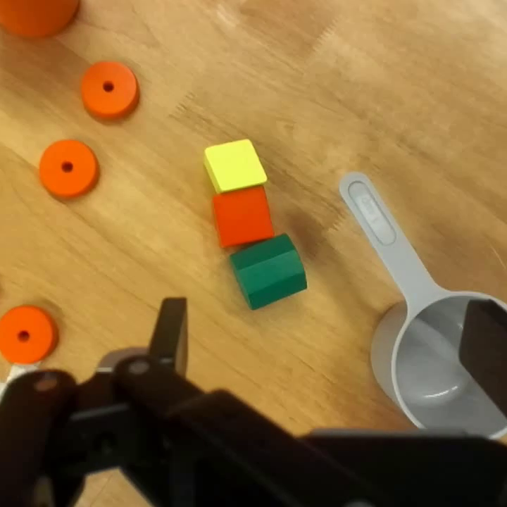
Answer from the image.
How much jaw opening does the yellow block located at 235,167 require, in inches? 1.3 inches.
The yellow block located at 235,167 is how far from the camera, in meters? 0.310 meters.
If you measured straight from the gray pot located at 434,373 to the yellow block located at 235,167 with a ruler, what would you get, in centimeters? 19.0 centimeters.
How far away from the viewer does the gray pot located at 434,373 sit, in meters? 0.345 meters.
